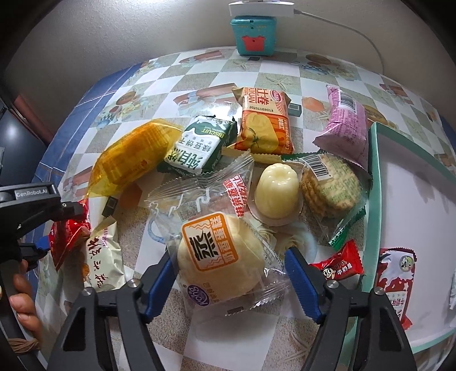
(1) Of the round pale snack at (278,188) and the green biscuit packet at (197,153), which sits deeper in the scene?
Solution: The green biscuit packet
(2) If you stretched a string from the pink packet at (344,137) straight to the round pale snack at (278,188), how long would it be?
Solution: 8.2 cm
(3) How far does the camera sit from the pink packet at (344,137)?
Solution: 12.1 cm
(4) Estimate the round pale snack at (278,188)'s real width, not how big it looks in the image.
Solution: 3.1 cm
